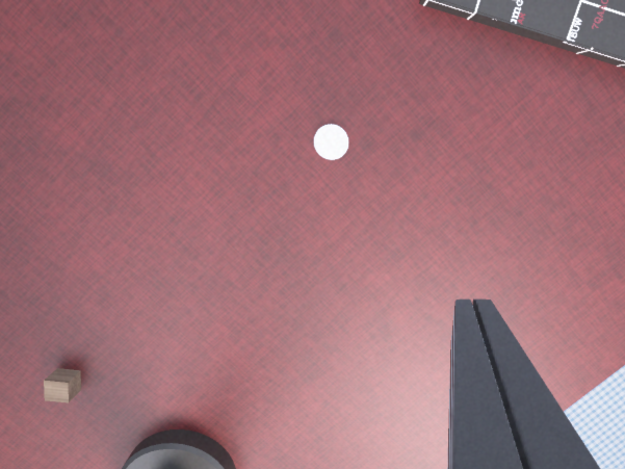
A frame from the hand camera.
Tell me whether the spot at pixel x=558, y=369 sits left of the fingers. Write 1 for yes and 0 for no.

0

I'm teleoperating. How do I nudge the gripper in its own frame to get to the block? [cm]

24.5 to the left, 20.9 down and 18.8 forward

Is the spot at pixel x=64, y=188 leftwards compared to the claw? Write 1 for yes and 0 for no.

1

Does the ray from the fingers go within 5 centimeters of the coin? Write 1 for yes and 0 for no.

0

